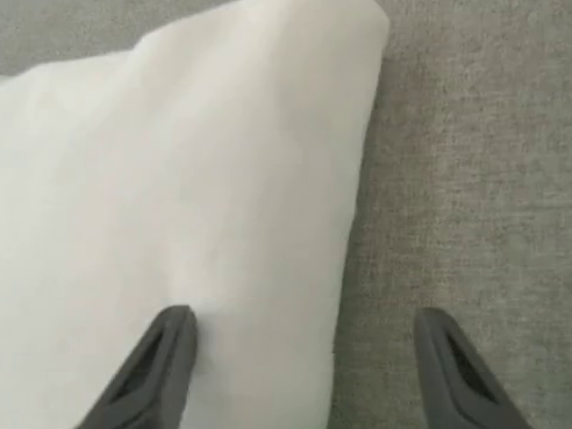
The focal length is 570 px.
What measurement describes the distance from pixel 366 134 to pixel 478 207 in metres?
0.044

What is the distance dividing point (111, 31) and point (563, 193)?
21.4 cm

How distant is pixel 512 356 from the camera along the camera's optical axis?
0.410 ft

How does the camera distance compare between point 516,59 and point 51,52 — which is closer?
point 516,59

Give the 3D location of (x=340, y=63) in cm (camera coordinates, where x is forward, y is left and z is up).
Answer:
(16.1, -1.5, 4.2)

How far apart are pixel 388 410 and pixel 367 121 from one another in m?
0.087

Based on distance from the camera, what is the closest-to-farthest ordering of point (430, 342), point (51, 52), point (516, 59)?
point (430, 342) < point (516, 59) < point (51, 52)

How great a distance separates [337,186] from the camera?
0.148 meters

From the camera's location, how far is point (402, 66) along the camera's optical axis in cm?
18.2

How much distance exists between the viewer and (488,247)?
0.457ft

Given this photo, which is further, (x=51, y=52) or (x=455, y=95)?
(x=51, y=52)

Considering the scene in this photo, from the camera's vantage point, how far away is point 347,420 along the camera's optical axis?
134 mm

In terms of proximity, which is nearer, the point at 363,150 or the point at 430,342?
the point at 430,342

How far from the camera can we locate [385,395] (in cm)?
13.3

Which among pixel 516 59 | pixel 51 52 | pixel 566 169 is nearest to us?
pixel 566 169

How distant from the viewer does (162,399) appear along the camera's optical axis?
0.086 metres

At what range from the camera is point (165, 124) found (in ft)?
0.516

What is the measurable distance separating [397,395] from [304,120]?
7.1cm

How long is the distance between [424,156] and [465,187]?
0.016 m

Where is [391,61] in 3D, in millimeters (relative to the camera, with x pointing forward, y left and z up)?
(185, -33, 49)

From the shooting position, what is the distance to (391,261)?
0.488 feet

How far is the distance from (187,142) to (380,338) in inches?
2.73

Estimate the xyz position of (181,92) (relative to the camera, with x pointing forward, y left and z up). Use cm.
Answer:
(16.1, 2.9, 3.3)
